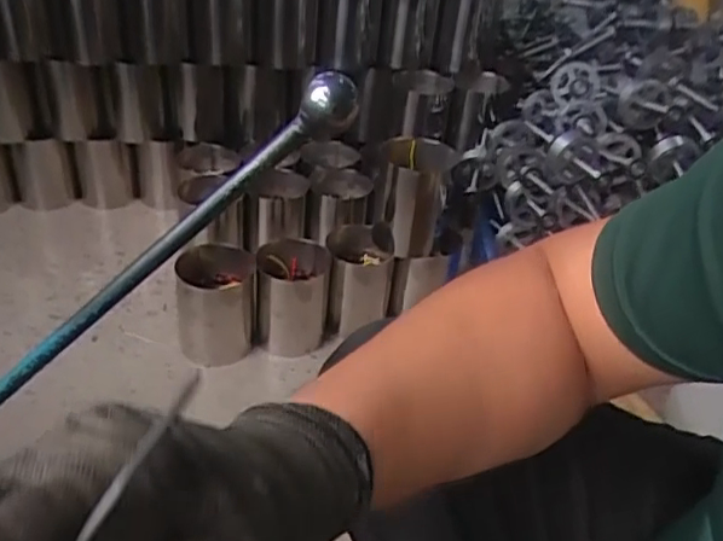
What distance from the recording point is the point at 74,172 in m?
1.442

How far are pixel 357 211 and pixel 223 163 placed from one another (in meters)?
0.291

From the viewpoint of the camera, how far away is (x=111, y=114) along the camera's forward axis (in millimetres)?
1368

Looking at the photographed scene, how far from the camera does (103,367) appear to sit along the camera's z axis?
3.610ft

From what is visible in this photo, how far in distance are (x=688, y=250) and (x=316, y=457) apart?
199 millimetres

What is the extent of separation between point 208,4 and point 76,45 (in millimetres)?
268

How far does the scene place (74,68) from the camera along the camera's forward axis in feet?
4.286

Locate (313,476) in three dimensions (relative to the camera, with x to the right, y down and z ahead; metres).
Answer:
(-0.018, 0.077, 0.262)

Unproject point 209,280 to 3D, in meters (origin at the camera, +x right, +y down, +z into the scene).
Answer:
(-0.259, 0.018, 1.192)

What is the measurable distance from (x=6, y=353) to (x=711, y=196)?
106.5cm

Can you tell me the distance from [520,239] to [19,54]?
94.9cm

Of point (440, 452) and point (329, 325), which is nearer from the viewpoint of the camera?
point (440, 452)

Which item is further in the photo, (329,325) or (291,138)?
(329,325)

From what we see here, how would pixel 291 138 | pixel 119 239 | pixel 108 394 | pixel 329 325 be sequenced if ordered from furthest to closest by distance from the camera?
pixel 119 239
pixel 329 325
pixel 108 394
pixel 291 138

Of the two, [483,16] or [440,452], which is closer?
[440,452]

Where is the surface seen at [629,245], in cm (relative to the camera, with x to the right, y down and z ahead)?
(13.9, -1.3, 36.4)

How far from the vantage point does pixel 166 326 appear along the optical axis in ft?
4.146

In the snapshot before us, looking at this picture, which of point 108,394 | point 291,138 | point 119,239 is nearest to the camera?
point 291,138

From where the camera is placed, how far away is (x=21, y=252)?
1349 mm

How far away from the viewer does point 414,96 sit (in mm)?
1322

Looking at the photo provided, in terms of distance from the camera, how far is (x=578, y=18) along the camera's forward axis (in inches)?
66.55

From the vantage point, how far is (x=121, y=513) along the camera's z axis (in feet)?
0.617

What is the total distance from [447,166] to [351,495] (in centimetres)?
91.6
